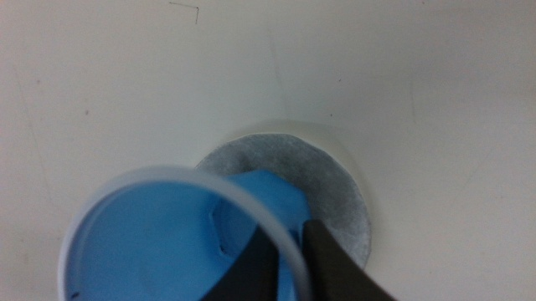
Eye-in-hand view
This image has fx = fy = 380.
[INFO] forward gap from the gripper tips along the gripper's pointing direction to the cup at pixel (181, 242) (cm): 3.5
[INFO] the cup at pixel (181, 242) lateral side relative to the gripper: left
